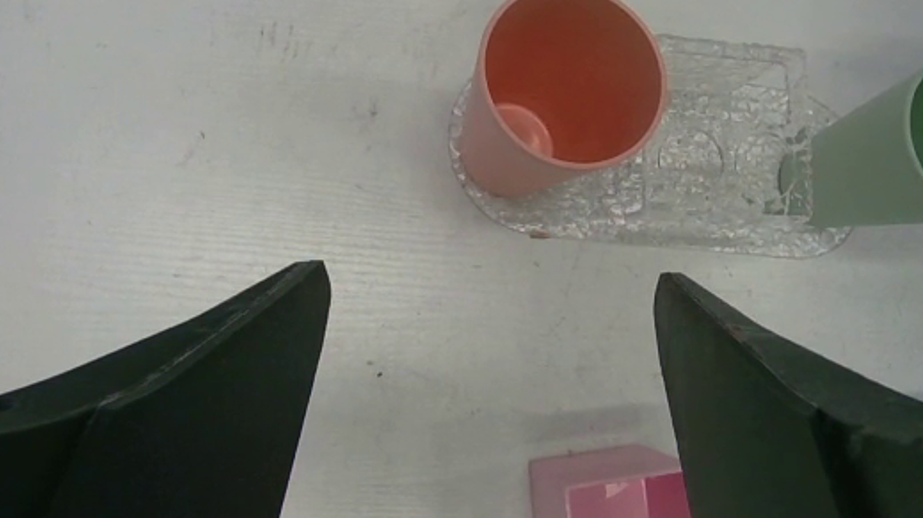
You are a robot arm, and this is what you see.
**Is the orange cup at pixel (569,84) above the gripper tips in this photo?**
yes

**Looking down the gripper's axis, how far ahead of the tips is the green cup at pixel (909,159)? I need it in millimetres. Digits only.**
159

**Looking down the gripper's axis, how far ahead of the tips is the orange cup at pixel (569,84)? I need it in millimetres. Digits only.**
217

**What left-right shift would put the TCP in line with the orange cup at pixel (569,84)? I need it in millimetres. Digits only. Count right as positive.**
34

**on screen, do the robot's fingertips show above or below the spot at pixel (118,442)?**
above

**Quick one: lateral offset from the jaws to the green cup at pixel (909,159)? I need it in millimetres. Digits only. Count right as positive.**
202

